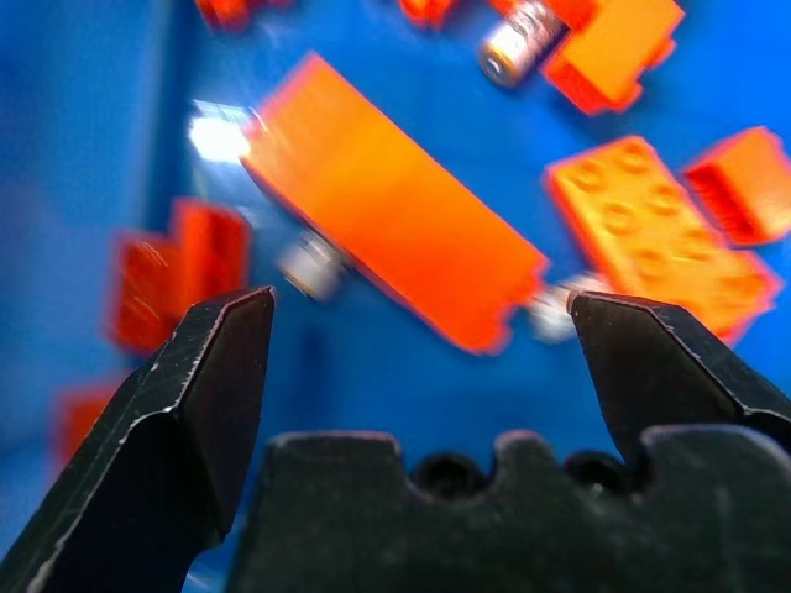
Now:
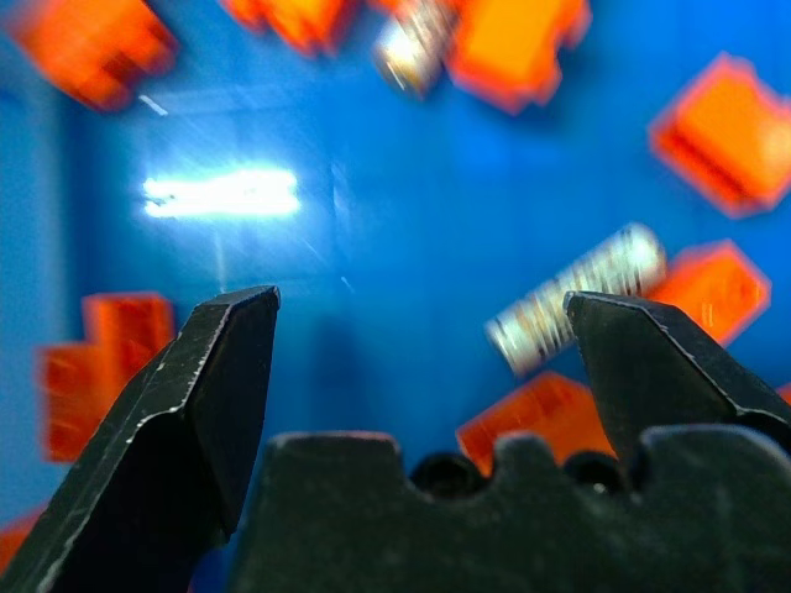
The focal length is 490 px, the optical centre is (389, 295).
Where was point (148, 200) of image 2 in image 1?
[241, 123]
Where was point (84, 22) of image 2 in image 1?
out of view
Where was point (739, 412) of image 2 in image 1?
on the gripper
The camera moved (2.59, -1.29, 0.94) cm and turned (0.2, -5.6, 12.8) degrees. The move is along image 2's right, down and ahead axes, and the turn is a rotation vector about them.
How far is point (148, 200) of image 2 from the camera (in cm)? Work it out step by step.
In image 1: (241, 123)
Lens distortion: small
Corrected for the turn = (241, 123) rotated by (-0.2, 5.6, -12.8) degrees = (259, 160)
Disparity in x = 259 - 148 = 111 px
Pixels from centre = 259 - 389 = -130 px
Depth = (focal length * move right - pixels from centre * move ahead) / disparity = (490 * 2.59 - (-130) * 0.94) / 111 = (1269.1 - (-122.2)) / 111 = 1391.3 / 111 = 12.5 cm
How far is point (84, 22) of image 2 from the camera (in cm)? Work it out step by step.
In image 1: out of view, so can't triangulate
Depth by eye ≈ 11.6 cm
